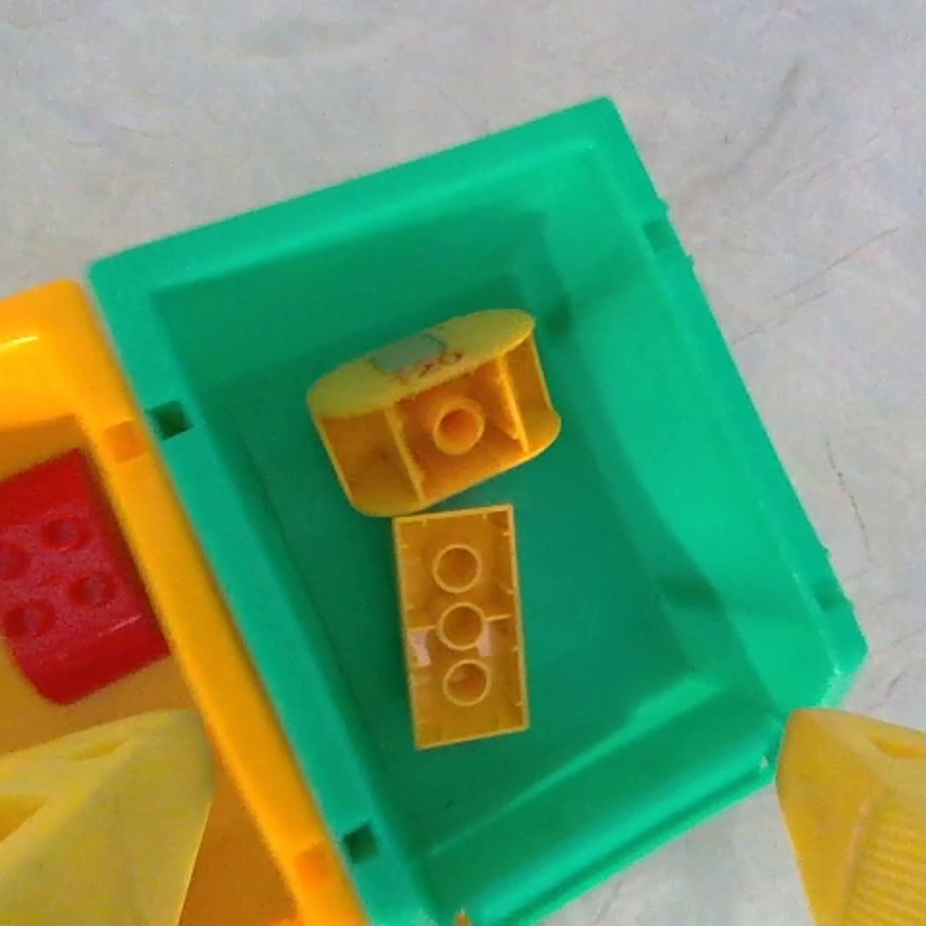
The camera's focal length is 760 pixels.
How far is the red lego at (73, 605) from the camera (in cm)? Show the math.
Actual size ≈ 5.9 cm
Opposite edges: (12, 477), (109, 681)
Size in the image = √((109 - 12)² + (681 - 477)²) = 226 px
Depth = focal length · actual size / size in the image = 760 · 5.9 / 226 = 19.8 cm
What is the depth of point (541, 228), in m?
0.206
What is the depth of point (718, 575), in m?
0.200
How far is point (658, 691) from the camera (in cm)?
23.7
